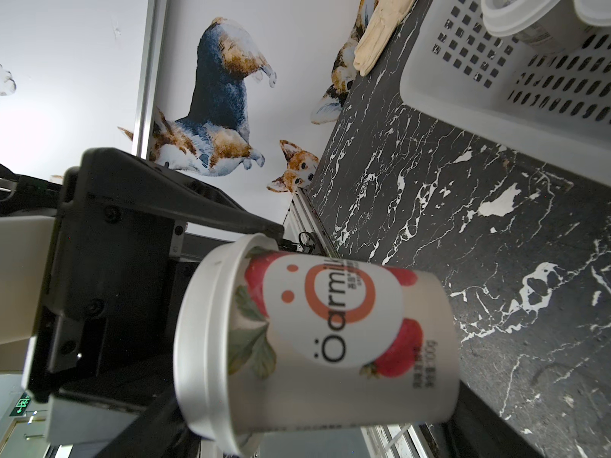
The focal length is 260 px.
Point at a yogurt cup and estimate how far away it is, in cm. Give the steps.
Location: (315, 342)
Opposite edges: (174, 359), (451, 309)
Apparent size = sqrt((451 - 174)^2 + (359 - 309)^2) = 281 px
Physical size: about 7.4 cm
Depth = focal length * physical size / apparent size = 260 * 7.4 / 281 = 6.8 cm
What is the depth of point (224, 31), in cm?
56.9
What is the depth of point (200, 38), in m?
0.57
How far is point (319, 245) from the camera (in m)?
0.58
